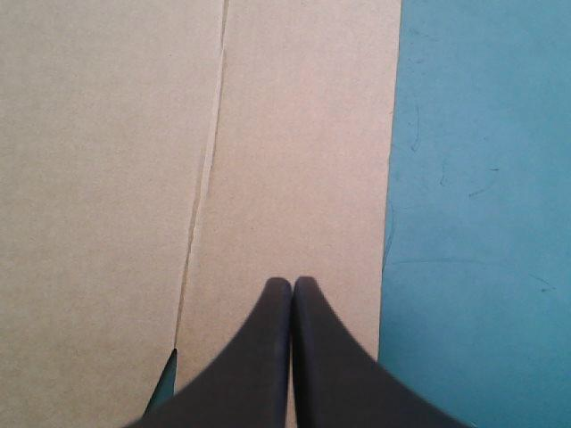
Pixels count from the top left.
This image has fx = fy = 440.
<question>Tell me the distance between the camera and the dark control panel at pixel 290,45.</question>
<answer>I can't find the dark control panel in this picture.</answer>
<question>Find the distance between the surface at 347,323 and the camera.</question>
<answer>About 0.219 metres.</answer>
